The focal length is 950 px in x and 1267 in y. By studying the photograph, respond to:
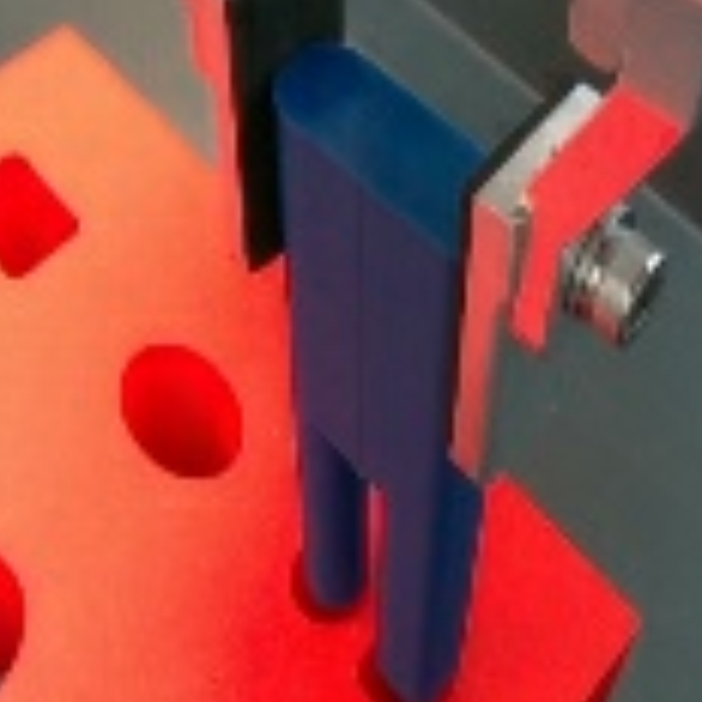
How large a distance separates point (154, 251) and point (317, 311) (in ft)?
0.415

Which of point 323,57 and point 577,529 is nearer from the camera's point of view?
point 323,57

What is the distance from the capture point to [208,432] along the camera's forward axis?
0.263 m

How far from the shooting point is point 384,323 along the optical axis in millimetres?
140

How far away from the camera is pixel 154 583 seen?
215mm

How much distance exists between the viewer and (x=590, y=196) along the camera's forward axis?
0.348ft

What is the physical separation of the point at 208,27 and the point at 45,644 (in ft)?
0.394

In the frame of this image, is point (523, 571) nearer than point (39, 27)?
Yes

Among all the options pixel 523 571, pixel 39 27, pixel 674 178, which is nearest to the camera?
pixel 523 571

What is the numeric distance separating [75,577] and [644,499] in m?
0.171

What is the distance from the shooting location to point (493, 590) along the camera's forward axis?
8.54 inches

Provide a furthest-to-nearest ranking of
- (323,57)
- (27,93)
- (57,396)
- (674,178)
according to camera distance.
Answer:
(674,178), (27,93), (57,396), (323,57)

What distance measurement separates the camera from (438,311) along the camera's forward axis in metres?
0.129

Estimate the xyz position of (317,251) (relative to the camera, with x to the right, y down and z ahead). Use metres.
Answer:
(-0.005, -0.011, 0.145)

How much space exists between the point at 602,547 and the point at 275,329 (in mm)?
110

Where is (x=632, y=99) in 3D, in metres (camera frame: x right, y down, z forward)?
(0.029, -0.019, 0.102)

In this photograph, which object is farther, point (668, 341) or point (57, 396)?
point (668, 341)

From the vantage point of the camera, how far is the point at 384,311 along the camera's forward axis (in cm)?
13.9

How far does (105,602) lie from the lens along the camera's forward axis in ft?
0.698

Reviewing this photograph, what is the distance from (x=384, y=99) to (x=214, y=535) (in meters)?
0.109

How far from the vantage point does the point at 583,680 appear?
20.6 centimetres

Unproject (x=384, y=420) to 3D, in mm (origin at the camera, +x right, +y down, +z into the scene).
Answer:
(5, 9, 152)
